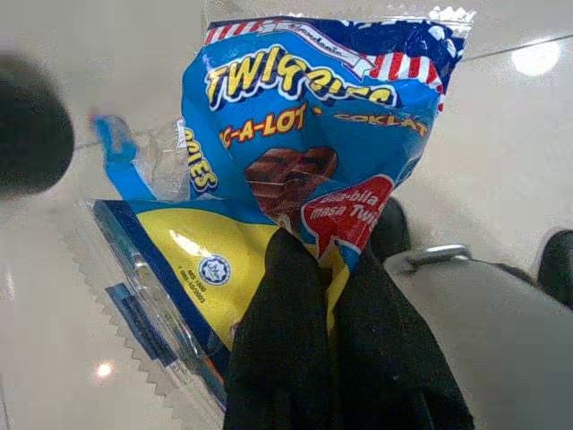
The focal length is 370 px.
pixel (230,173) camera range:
11.8cm
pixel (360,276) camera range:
6.7cm
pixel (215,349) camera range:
10.3cm
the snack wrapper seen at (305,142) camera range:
10.2cm
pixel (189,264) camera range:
10.9cm
